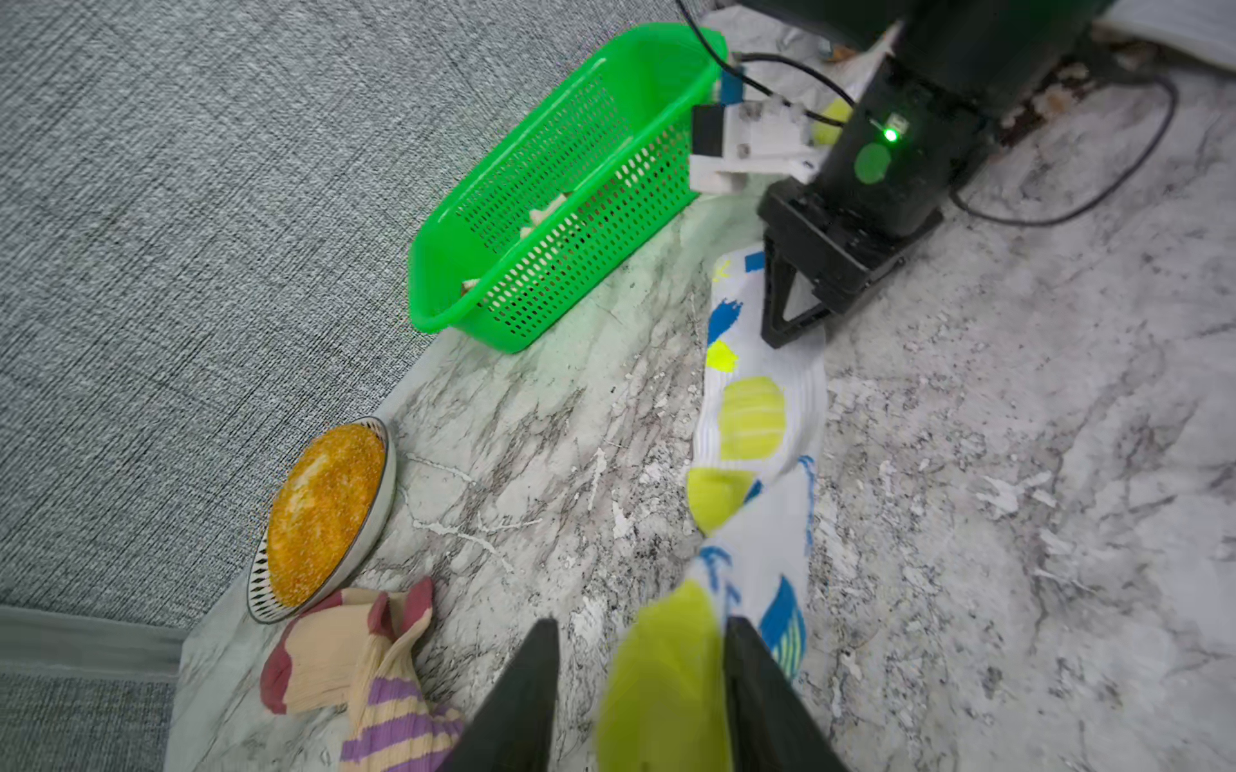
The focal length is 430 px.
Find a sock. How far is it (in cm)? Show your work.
Pixel: (766, 387)
Endpoints: (704, 386), (826, 401)
Apparent span = √((826 − 704)² + (401 − 386)²) = 123 px
True span ≈ 7.9 cm
Distance from the camera = focal length × true span ÷ apparent span = 430 × 7.9 ÷ 123 = 27.6 cm
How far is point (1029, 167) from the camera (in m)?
0.263
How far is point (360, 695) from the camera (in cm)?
27.4
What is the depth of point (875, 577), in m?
0.205
